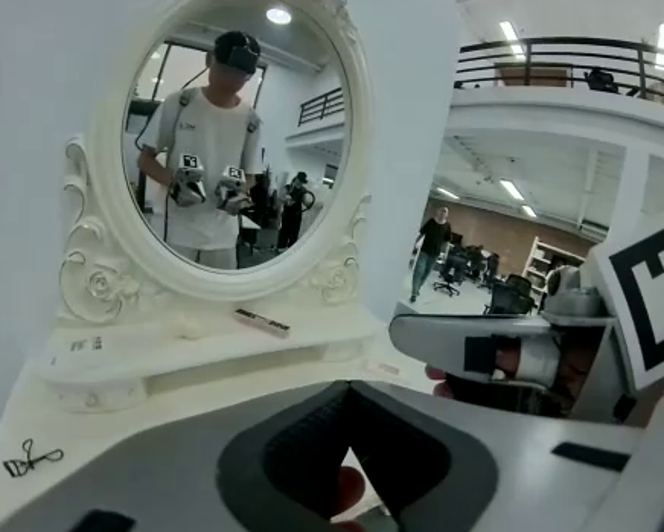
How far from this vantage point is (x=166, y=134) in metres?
0.32

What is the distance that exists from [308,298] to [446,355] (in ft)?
1.59

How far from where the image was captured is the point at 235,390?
0.40 meters

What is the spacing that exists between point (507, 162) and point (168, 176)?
453.8cm

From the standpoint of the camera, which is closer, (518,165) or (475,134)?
(475,134)

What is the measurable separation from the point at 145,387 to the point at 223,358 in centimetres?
15.4

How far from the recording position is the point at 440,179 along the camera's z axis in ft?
13.08

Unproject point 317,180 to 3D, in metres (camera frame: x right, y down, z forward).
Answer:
(-0.035, -0.202, 0.527)

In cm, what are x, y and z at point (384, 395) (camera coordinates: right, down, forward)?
(2.2, 5.5, 8.7)

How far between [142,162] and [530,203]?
19.248 feet

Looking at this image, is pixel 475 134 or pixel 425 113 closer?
pixel 425 113

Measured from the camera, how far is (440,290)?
4.35 m

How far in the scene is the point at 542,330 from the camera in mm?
80

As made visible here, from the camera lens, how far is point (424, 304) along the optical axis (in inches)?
143.56

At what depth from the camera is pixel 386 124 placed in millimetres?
542

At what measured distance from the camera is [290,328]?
0.50 meters

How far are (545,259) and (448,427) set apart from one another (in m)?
6.06

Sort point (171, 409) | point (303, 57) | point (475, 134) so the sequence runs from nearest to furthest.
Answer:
point (171, 409) < point (303, 57) < point (475, 134)

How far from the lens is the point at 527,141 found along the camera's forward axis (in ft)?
6.34

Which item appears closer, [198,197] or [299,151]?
[198,197]

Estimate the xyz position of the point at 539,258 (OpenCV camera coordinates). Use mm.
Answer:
(4610, -192, 4005)

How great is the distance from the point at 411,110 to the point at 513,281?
263.3cm

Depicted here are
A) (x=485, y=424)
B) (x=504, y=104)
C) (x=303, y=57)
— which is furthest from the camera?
(x=504, y=104)
